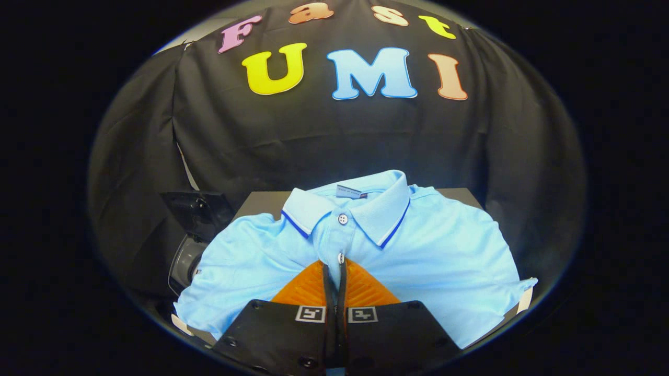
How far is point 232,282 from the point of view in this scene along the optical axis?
0.416ft

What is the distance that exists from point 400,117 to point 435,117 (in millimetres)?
160

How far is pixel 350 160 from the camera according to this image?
0.775 meters

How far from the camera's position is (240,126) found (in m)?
0.670

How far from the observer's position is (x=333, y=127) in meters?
0.692

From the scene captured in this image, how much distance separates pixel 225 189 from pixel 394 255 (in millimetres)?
1004

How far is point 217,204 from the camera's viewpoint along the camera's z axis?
1.007ft

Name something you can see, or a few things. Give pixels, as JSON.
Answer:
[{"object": "polo shirt", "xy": [418, 250]}]

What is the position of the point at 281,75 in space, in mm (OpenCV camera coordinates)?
(-259, -608, 545)

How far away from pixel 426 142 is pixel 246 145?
84.9 cm

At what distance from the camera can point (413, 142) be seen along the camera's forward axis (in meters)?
0.661

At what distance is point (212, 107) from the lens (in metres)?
0.564

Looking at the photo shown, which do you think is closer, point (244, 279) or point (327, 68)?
point (244, 279)

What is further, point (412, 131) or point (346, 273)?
point (412, 131)

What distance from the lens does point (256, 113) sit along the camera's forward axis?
2.123ft

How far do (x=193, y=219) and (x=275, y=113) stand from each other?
60.7 centimetres

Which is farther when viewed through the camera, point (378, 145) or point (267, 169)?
point (267, 169)

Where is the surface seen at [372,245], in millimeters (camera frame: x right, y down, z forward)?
(32, 57, 160)
